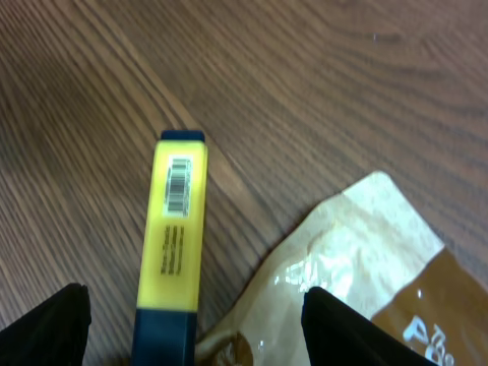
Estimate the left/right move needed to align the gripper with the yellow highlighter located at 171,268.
About 1.1 cm to the left, I think.
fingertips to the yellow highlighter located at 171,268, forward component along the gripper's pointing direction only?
3.6 cm ahead.
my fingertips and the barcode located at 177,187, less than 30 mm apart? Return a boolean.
false
